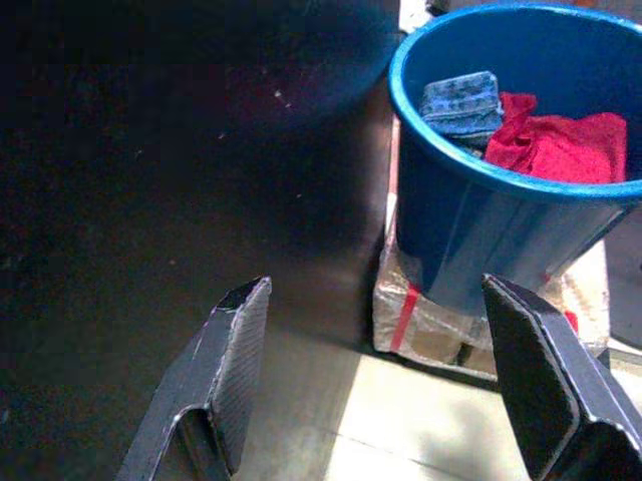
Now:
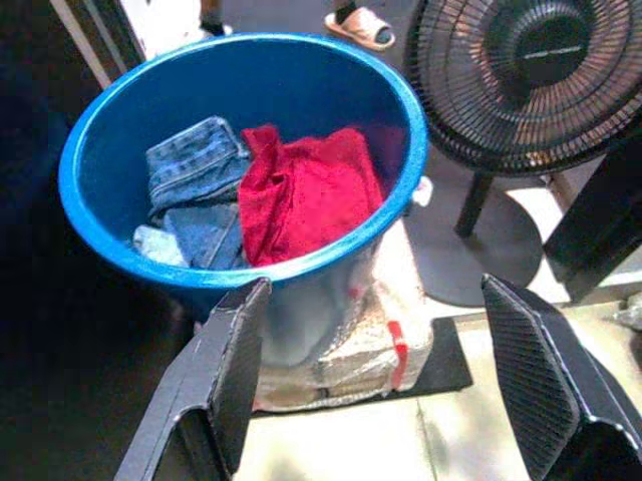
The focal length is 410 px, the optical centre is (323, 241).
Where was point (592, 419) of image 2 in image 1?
on the gripper
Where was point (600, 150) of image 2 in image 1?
out of view
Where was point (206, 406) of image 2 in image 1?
on the gripper
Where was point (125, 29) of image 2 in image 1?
out of view
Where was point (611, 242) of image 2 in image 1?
out of view
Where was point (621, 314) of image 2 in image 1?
out of view
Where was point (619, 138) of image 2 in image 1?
out of view
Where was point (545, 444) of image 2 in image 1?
on the gripper
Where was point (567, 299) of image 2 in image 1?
out of view
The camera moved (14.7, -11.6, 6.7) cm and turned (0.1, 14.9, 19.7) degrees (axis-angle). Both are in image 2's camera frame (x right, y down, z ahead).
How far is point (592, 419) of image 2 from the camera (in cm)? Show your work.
Same point in image 1: it moves with the camera, so can't triangulate
Depth by eye ≈ 6.6 cm
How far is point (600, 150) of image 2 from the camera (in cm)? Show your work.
Same point in image 1: out of view, so can't triangulate
Depth by eye ≈ 50.7 cm
